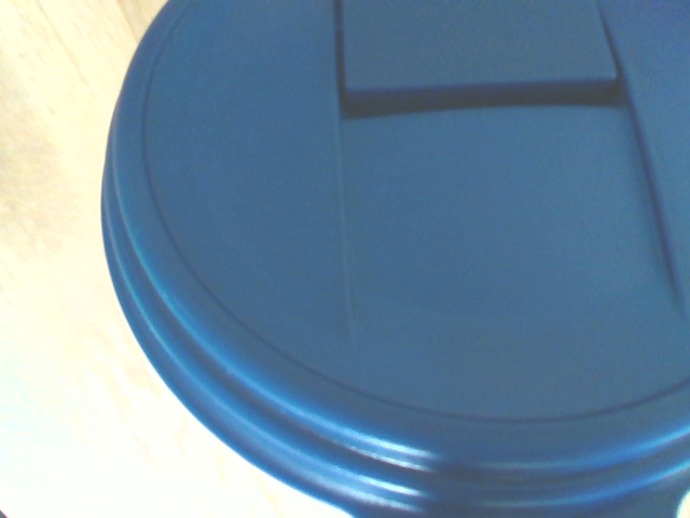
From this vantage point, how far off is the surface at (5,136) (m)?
About 0.305 m.

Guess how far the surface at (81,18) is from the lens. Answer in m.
About 0.289 m.

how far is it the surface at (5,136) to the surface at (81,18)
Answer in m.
About 0.066 m.

